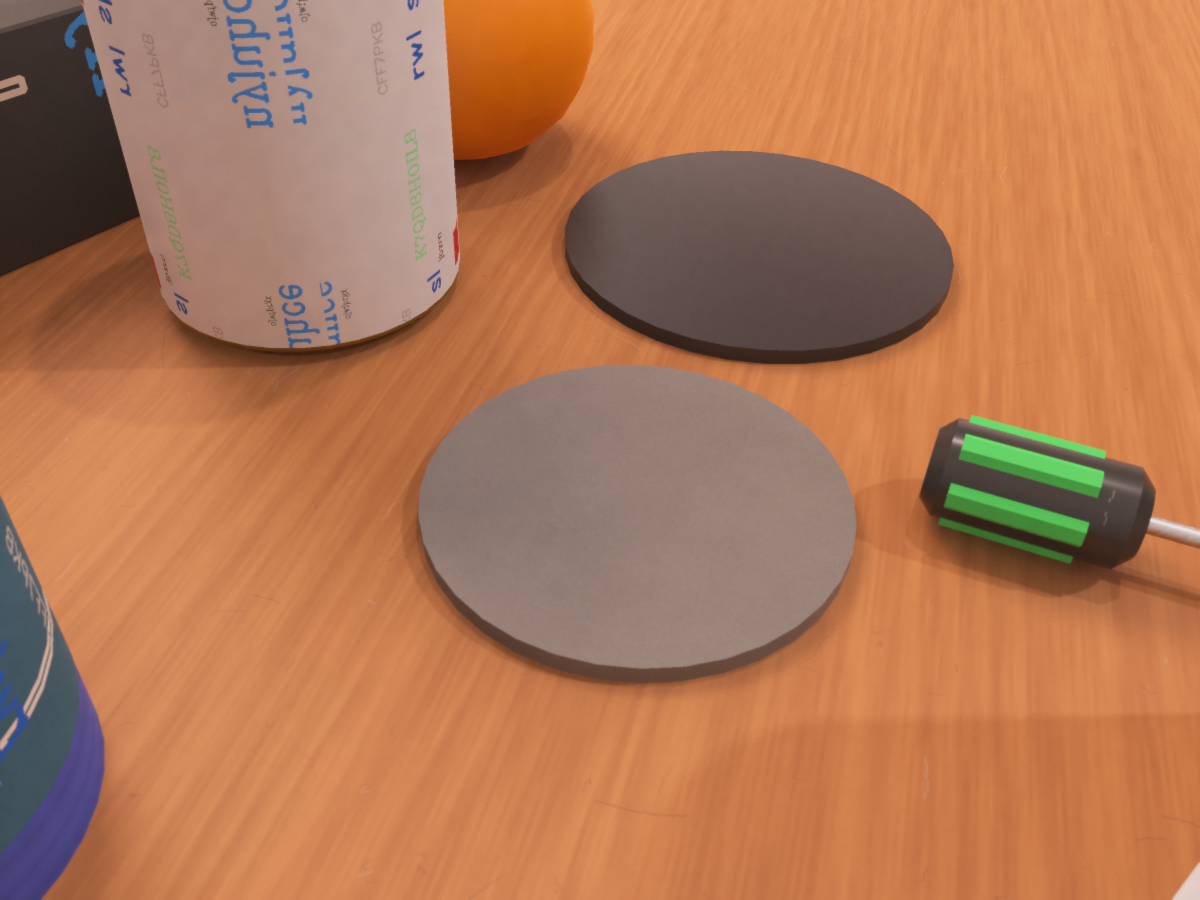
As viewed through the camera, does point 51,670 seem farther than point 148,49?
No

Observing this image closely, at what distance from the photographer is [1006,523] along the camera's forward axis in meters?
0.21

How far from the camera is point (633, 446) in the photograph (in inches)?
9.20

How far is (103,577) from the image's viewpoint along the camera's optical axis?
0.21 meters

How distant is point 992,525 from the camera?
213 mm

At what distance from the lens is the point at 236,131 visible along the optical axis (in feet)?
0.72

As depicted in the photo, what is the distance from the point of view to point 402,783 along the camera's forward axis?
0.18 m

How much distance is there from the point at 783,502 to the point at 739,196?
12.6 centimetres

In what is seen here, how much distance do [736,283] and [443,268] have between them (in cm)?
7.4

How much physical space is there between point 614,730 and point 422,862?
0.04 metres

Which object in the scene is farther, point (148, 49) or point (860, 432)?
point (860, 432)

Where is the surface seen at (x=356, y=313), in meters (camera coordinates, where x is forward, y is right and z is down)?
(0.254, -0.055, -0.031)

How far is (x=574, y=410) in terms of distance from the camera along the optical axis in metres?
0.24

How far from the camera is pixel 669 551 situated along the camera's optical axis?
21.1 cm

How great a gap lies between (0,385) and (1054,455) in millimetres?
224

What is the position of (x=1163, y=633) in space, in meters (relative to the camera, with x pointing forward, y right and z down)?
(0.204, 0.103, 0.034)

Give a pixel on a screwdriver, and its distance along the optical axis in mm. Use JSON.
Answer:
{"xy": [1042, 494], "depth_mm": 206}

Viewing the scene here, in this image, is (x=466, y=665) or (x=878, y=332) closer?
(x=466, y=665)
